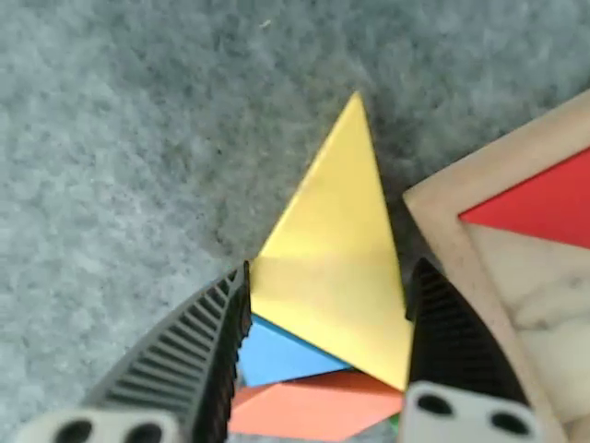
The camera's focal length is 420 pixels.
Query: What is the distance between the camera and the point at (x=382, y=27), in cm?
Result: 10.1 centimetres
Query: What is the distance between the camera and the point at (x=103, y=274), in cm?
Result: 13.6 centimetres
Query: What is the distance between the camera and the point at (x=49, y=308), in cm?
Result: 13.7 centimetres
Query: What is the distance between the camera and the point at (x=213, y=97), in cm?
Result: 10.9 centimetres
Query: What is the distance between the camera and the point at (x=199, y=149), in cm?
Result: 11.6 centimetres
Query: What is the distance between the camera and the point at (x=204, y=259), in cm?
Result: 13.3 centimetres
